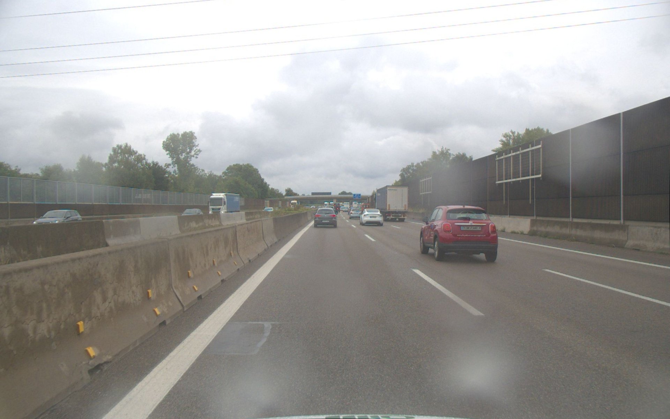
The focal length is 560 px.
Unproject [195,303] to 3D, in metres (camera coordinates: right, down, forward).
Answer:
(-2.18, 1.40, 8.52)

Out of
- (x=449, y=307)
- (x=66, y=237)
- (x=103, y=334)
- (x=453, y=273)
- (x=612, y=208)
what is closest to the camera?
(x=103, y=334)

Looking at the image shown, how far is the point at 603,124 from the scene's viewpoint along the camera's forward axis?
99.8ft

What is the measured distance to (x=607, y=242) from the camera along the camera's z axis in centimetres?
2641

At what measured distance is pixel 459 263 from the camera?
1522 cm

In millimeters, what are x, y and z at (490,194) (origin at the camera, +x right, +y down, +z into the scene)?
(13786, -1047, 51845)

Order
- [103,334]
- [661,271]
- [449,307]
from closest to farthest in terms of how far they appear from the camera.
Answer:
[103,334], [449,307], [661,271]

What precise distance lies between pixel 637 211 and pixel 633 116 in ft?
14.5

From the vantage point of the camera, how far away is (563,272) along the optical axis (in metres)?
13.6

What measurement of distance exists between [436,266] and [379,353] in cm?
866

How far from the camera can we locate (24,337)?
404 centimetres

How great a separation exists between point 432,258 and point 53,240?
1094 cm

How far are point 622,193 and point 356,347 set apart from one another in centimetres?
2664

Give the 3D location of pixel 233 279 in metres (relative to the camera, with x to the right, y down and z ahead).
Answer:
(-2.14, 1.40, 11.25)

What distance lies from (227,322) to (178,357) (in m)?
1.68

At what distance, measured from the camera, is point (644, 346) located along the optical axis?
6.29 metres

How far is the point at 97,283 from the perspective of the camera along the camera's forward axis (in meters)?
5.32

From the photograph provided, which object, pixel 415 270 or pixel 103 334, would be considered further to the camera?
pixel 415 270

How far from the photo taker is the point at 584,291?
1055 centimetres

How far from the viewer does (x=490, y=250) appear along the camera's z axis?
1493 cm

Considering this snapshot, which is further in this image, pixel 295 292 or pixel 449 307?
pixel 295 292

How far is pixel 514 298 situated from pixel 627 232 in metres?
18.2

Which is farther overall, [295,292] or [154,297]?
[295,292]
